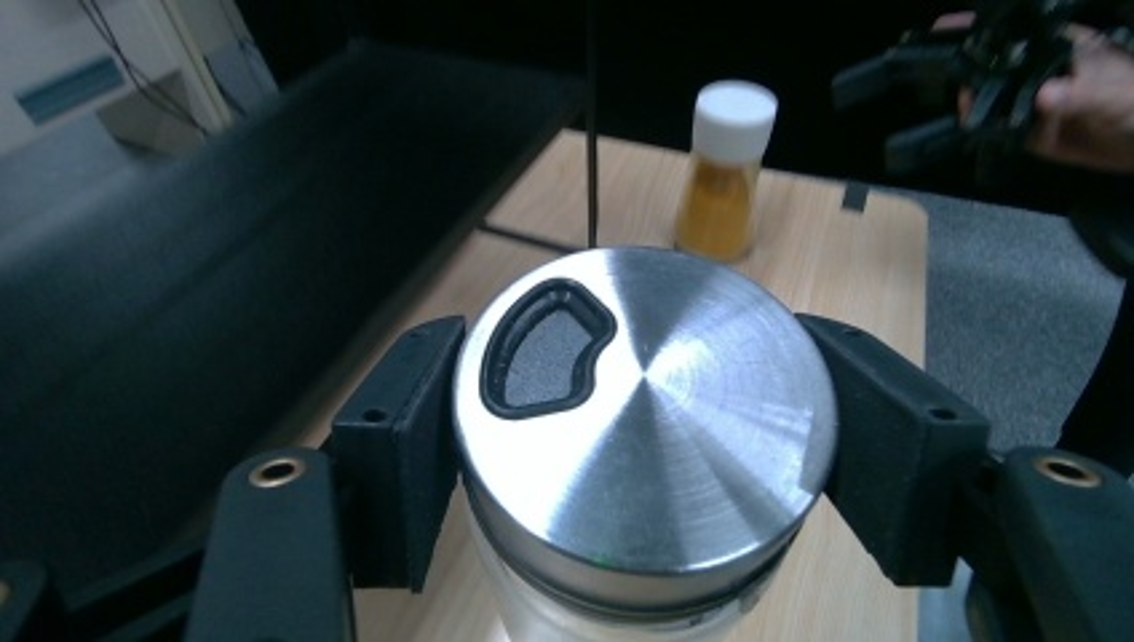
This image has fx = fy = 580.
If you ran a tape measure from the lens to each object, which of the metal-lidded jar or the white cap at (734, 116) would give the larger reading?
the white cap
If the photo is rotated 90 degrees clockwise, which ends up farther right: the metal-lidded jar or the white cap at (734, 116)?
the white cap
